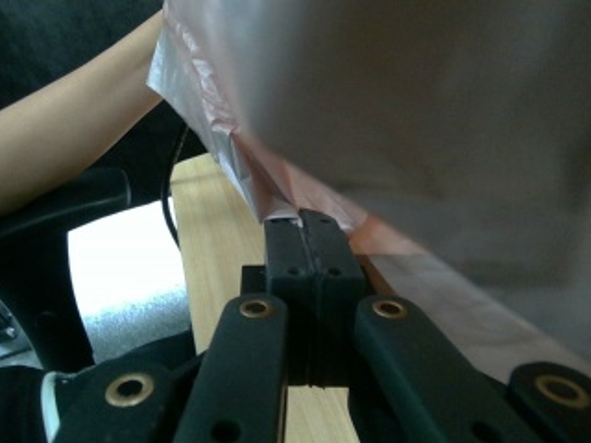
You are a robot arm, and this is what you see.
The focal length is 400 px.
[INFO] distance from camera to the bare forearm seen at x=47, y=139: 0.349 meters
[INFO] estimated 3D distance, point x=119, y=85 to the bare forearm seen at x=47, y=139: 0.083 meters
[INFO] point x=119, y=85 compared to point x=122, y=21, nearer: point x=119, y=85
[INFO] farther from camera (point x=362, y=379 vs point x=124, y=320): point x=124, y=320
[INFO] true distance point x=294, y=379 to point x=122, y=21: 1.165 meters
[INFO] point x=294, y=379 vs point x=60, y=172 farther: point x=60, y=172
[INFO] point x=124, y=320 distance from point x=60, y=172: 0.779 meters
